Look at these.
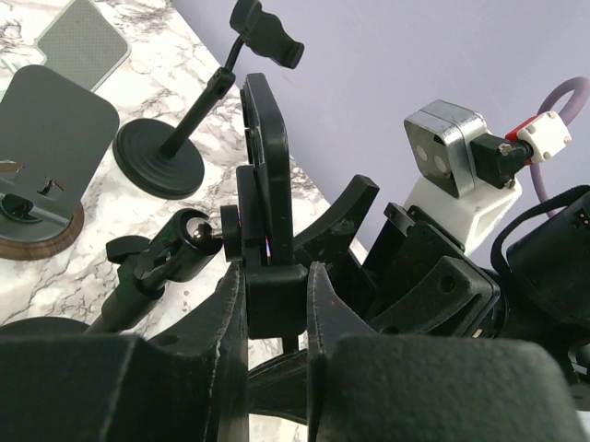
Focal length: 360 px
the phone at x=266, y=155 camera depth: 4 inches
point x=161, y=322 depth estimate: 14 inches
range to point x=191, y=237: 7 inches
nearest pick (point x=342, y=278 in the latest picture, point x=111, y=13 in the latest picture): point x=342, y=278 in the latest picture
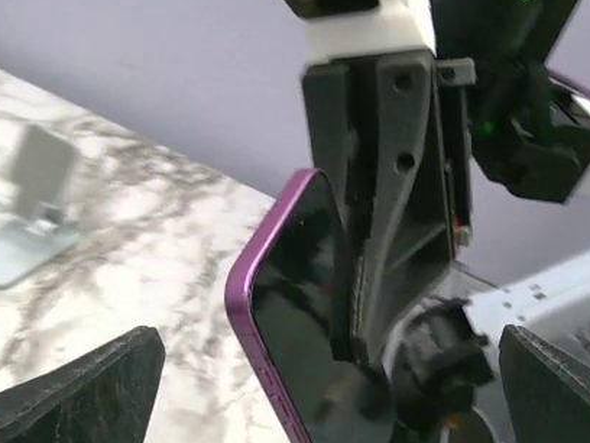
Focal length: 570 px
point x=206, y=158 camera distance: 34 inches
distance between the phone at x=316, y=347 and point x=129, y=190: 24 inches
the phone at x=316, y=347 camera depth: 8 inches
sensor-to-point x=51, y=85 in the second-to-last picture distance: 10 inches
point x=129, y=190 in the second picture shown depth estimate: 29 inches
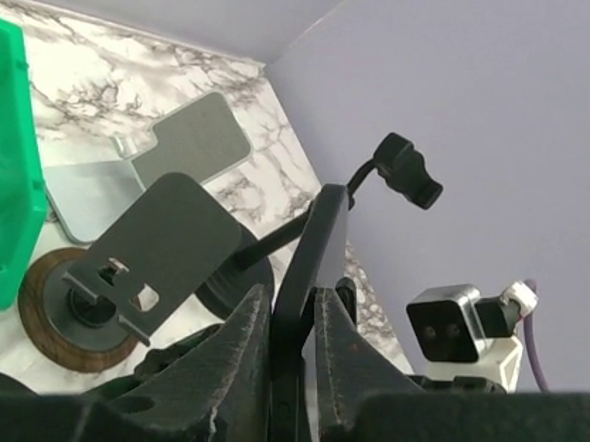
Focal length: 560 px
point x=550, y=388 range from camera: 27 inches
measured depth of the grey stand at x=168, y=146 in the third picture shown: 18 inches
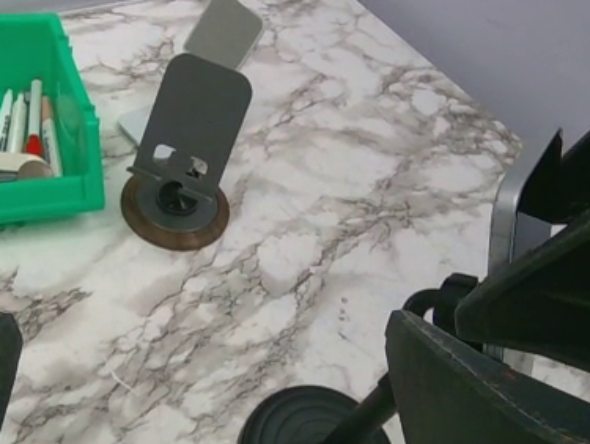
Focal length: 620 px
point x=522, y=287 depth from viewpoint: 8 inches
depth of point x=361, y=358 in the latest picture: 19 inches
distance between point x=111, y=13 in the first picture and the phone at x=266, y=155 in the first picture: 22 inches
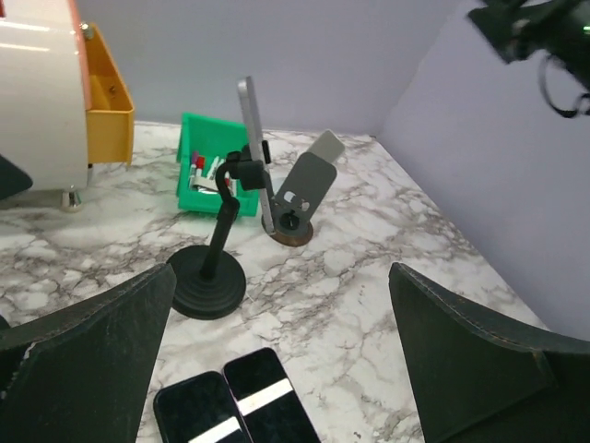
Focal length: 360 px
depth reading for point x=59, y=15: 14 inches
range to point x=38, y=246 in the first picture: 12 inches
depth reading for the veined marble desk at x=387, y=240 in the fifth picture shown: 28 inches
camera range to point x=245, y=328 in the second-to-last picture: 19 inches
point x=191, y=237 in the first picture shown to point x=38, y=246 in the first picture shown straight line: 8 inches
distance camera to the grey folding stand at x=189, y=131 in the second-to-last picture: 18 inches
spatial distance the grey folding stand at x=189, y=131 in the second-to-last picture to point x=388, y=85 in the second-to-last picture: 14 inches
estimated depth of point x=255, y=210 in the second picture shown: 31 inches
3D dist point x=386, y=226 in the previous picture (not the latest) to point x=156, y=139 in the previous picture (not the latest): 10 inches
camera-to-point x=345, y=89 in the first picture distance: 25 inches
